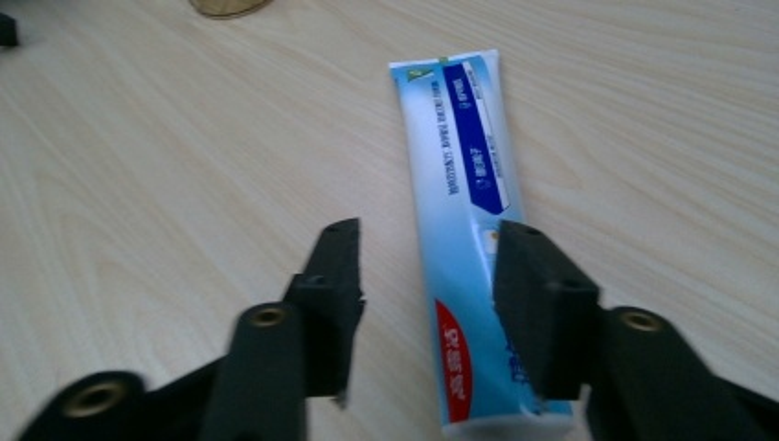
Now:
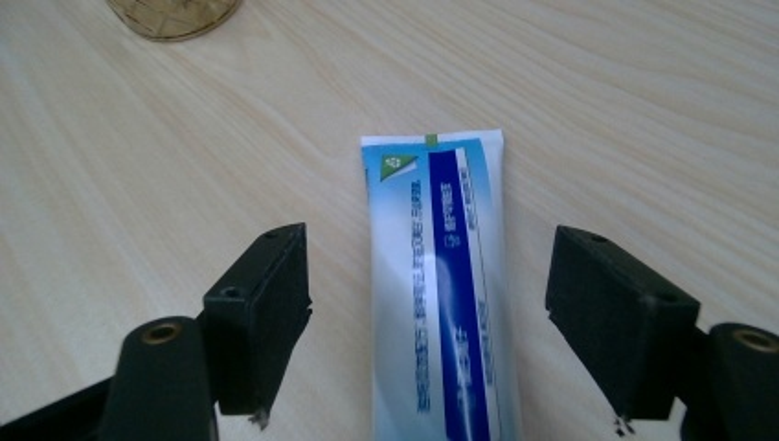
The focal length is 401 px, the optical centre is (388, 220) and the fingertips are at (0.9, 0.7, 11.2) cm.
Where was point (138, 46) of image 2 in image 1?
[204, 24]
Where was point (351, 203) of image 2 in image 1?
[385, 109]
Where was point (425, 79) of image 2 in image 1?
[434, 24]
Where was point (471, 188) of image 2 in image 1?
[479, 89]
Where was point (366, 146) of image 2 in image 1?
[393, 67]
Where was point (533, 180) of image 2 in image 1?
[524, 82]
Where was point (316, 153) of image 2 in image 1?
[354, 79]
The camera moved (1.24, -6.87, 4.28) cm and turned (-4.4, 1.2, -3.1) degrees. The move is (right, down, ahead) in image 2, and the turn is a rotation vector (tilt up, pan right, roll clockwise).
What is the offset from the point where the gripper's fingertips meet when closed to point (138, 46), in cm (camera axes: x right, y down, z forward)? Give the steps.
Same point in image 1: (204, 24)
Lens distortion: small
With the camera's turn undone = (204, 24) rotated by (4.4, -1.2, 3.1) degrees = (198, -29)
Disparity in y = -29 - 46 = -75 px
Pixels from centre = -29 - 220 = -249 px
Depth = (focal length * move down - pixels from centre * move ahead) / disparity = (401 * (-6.87) - (-249) * 4.28) / (-75) = (-2754.87 - (-1065.72)) / (-75) = -1689.15 / (-75) = 22.5 cm
Right of the camera ~ -14.2 cm
Down from the camera ~ -9.8 cm
From the fingertips = (right, down, depth) - fingertips = (-14.2, -9.8, 22.5) - (0.9, 0.7, 11.2) = (-15.1, -10.5, 11.3) cm
Would the fingertips close on that exact spot? no
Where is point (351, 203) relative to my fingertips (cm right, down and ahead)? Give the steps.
Same point in image 1: (385, 109)
Lens distortion: small
With the camera's turn undone = (385, 109) rotated by (4.4, -1.2, 3.1) degrees = (383, 75)
Disparity in y = 75 - 203 = -128 px
Pixels from centre = 75 - 220 = -145 px
Depth = (focal length * move down - pixels from centre * move ahead) / disparity = (401 * (-6.87) - (-145) * 4.28) / (-128) = (-2754.87 - (-620.6)) / (-128) = -2134.27 / (-128) = 16.7 cm
Right of the camera = (x - centre x) * depth / focal length = (351 - 388) * 16.7 / 401 = -1.5 cm
Down from the camera = (y - centre y) * depth / focal length = (203 - 220) * 16.7 / 401 = -0.7 cm
From the fingertips = (right, down, depth) - fingertips = (-1.5, -0.7, 16.7) - (0.9, 0.7, 11.2) = (-2.4, -1.4, 5.5) cm
Would the fingertips close on that exact spot? no
